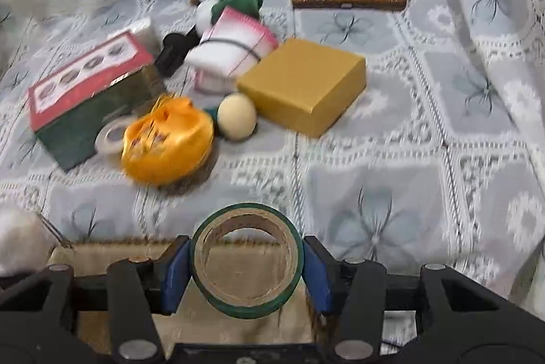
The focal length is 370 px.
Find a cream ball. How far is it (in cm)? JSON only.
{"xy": [236, 115], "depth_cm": 30.8}
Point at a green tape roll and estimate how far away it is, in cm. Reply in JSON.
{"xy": [247, 258], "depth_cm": 26.8}
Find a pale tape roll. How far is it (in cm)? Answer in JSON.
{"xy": [110, 137], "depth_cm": 32.9}
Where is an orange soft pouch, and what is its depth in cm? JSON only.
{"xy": [168, 139], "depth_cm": 26.7}
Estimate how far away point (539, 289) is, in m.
0.219
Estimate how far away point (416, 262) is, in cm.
23.1
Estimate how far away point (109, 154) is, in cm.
31.6
